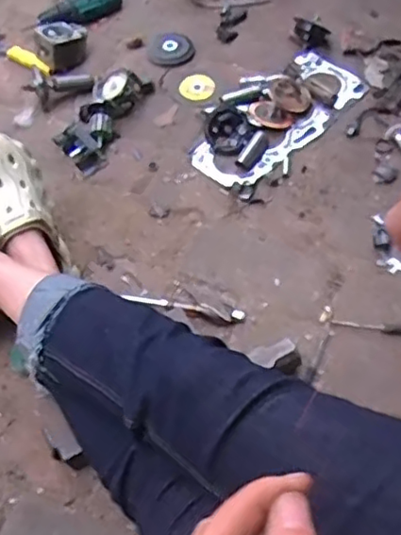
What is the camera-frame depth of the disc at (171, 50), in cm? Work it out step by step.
Opposite edges: (147, 50), (195, 50)
True size parallel to the image plane ≈ 8.8 cm
Apparent size = 195 - 147 = 48 px
Focal length ≈ 620 px
Distance = focal length · true size / apparent size = 620 · 8.8 / 48 = 113.7 cm
